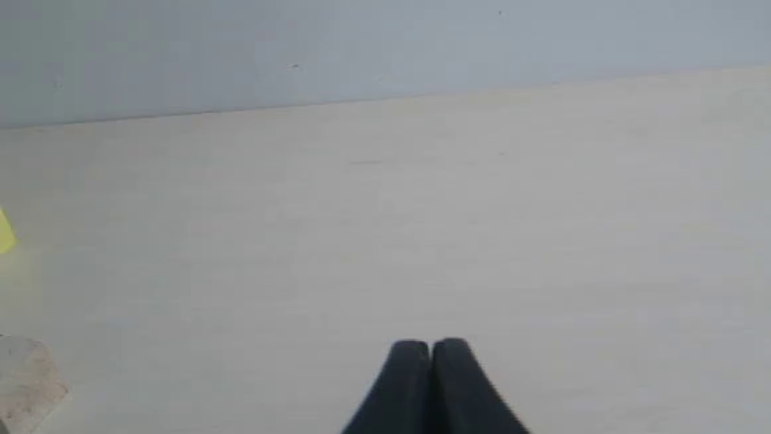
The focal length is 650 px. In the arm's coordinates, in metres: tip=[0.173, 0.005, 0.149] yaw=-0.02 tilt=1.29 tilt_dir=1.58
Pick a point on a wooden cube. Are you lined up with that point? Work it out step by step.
Wooden cube: at (25, 389)
Where the gripper would land, going straight down: below the image
Error right in the image ≈ -0.217 m
Error up in the image ≈ 0.142 m
Image right, in the arm's axes = (cos(yaw), sin(yaw)) = (cos(-0.02), sin(-0.02)) = (1.000, -0.020)
Image up, in the arm's axes = (-sin(yaw), cos(yaw)) = (0.020, 1.000)
Move = error right × image right + error up × image up = -0.217 × (1.000, -0.020) + 0.142 × (0.020, 1.000) = (-0.214, 0.146) m
Goal = tip + move = (0.173, 0.005) + (-0.214, 0.146) = (-0.041, 0.151) m
Length of the move = √((-0.214)² + 0.146²) = 0.259 m
Lined up (within 0.02 m)? 0.259 ≥ 0.02, so no
